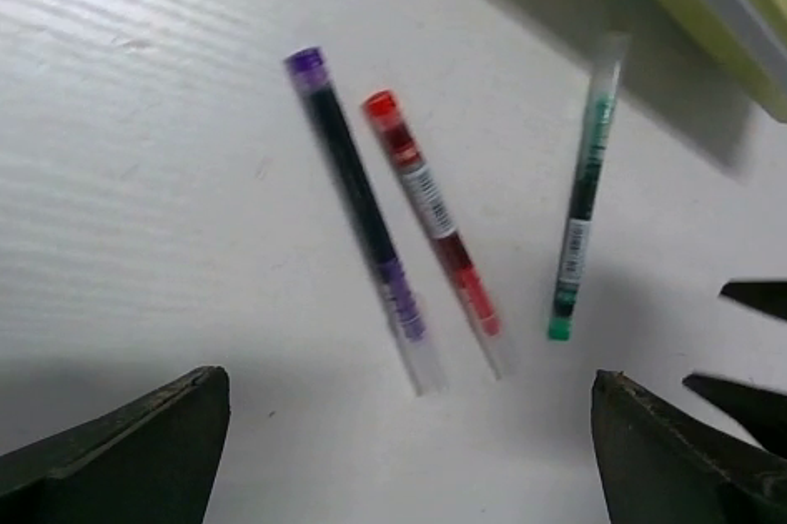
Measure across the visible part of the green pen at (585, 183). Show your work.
True size ≈ 14.3 cm
Opposite edges: (554, 340), (615, 33)
Size in pixels = √((615 − 554)² + (340 − 33)²) = 313 px
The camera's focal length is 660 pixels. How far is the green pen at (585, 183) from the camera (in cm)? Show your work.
Depth = focal length × true size ÷ size in pixels = 660 × 14.3 ÷ 313 = 30.2 cm
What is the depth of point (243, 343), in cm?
21.7
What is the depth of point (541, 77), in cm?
27.2
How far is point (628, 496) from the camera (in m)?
0.120
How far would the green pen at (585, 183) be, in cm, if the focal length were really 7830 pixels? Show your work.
Depth = focal length × true size ÷ size in pixels = 7830 × 14.3 ÷ 313 = 357.7 cm
